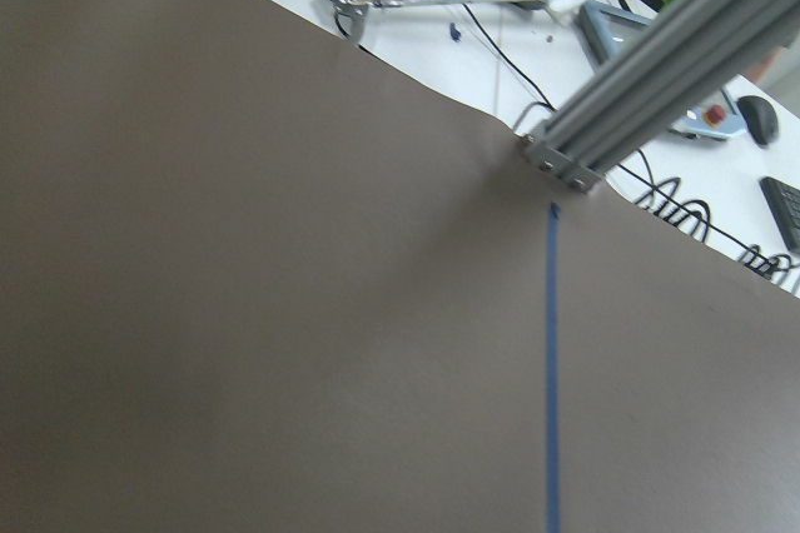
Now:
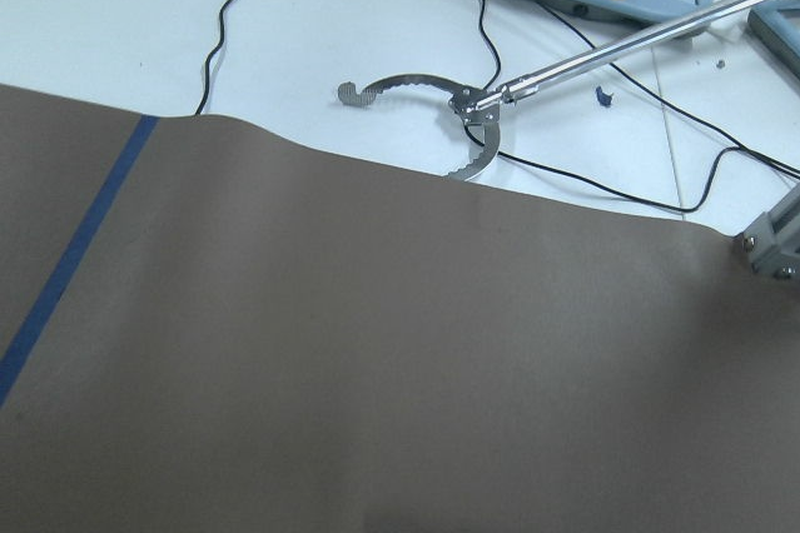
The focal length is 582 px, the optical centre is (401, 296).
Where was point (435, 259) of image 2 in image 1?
[296, 81]
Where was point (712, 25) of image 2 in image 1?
[551, 6]
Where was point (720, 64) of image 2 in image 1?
[549, 39]
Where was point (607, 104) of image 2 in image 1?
[456, 39]
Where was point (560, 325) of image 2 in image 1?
[384, 156]
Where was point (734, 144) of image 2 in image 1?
[544, 101]
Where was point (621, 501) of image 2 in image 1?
[403, 274]
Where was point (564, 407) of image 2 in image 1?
[375, 208]
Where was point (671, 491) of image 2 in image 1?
[438, 277]
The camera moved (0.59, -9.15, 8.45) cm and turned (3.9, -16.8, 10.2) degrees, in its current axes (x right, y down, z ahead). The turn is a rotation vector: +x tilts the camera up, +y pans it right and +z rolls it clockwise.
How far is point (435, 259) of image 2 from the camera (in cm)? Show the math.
Same point in image 1: (296, 81)
Lens distortion: small
Without the rotation = (296, 81) rotated by (-3.9, 16.8, -10.2) degrees = (436, 134)
Disparity in y = 134 - 259 = -125 px
Pixels from centre = 134 - 296 = -162 px
Depth = (focal length * move down - pixels from centre * move ahead) / disparity = (582 * (-9.15) - (-162) * 8.45) / (-125) = (-5325.3 - (-1368.9)) / (-125) = -3956.4 / (-125) = 31.7 cm
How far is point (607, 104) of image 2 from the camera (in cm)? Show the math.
Same point in image 1: (456, 39)
Lens distortion: small
Without the rotation = (456, 39) rotated by (-3.9, 16.8, -10.2) degrees = (587, 50)
Disparity in y = 50 - 104 = -54 px
Pixels from centre = 50 - 296 = -246 px
Depth = (focal length * move down - pixels from centre * move ahead) / disparity = (582 * (-9.15) - (-246) * 8.45) / (-54) = (-5325.3 - (-2078.7)) / (-54) = -3246.6 / (-54) = 60.1 cm
